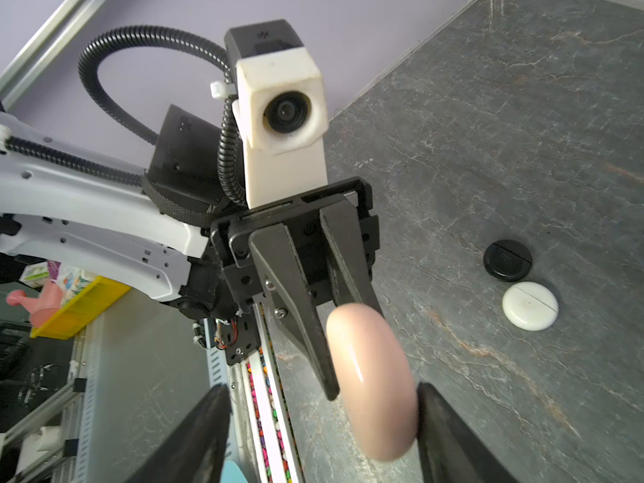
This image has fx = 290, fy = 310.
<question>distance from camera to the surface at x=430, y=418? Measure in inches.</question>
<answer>About 3.2 in</answer>
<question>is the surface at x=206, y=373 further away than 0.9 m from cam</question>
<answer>No</answer>
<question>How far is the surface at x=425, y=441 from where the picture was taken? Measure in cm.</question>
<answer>About 8.5 cm</answer>
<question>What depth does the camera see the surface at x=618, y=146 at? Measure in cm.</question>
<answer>About 35.1 cm</answer>
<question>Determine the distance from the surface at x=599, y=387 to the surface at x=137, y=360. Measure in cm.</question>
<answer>About 75.8 cm</answer>
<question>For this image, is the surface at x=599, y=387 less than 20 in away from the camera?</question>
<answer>Yes</answer>
